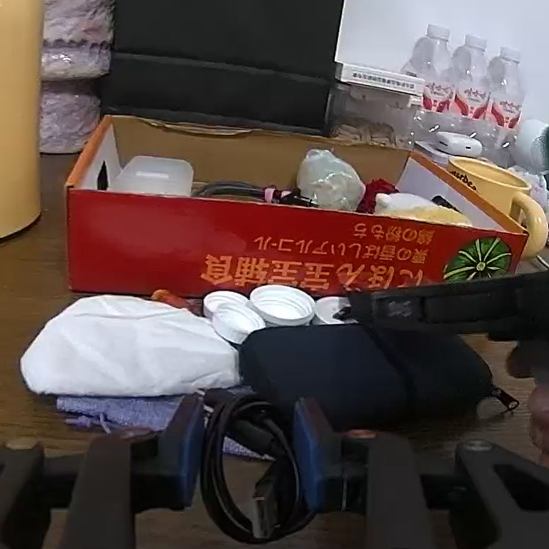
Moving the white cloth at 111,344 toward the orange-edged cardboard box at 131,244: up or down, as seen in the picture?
Up
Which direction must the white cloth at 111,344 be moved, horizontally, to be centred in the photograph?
Right
